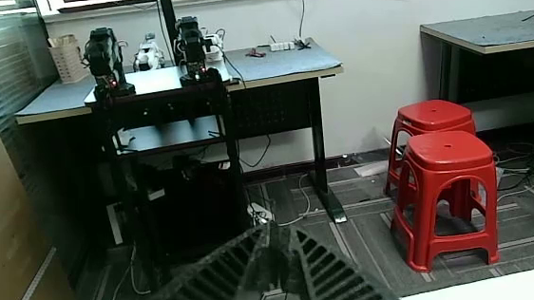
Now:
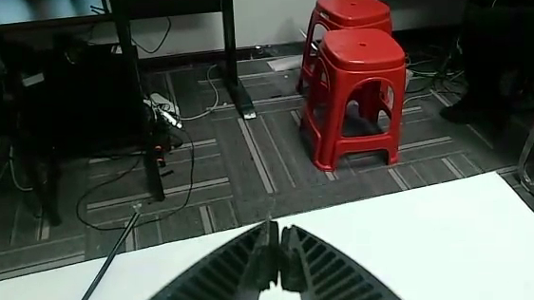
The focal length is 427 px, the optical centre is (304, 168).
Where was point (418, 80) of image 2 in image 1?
[510, 177]
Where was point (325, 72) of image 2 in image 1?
[412, 174]
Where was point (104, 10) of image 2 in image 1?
[219, 134]
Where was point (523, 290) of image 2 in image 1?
out of view
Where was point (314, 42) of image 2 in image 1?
[398, 147]
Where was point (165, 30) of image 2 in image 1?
[265, 147]
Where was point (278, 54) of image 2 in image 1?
[364, 161]
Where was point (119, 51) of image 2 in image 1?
[225, 167]
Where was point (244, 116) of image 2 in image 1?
[335, 220]
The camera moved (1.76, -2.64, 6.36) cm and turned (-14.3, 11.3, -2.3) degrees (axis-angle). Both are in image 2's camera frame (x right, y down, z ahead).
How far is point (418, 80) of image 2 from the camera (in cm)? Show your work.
In image 1: (510, 177)
Lens distortion: small
Without the rotation = (510, 177) rotated by (14.3, -11.3, 2.3) degrees = (419, 78)
Disparity in y = 78 - 80 = -2 px, too small to triangulate
Depth ~ 223.0 cm
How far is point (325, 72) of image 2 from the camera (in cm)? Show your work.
In image 1: (412, 174)
Lens distortion: small
Without the rotation = (412, 174) rotated by (14.3, -11.3, 2.3) degrees = (329, 69)
Disparity in x = 329 - 325 = 4 px, too small to triangulate
Depth ~ 159.3 cm
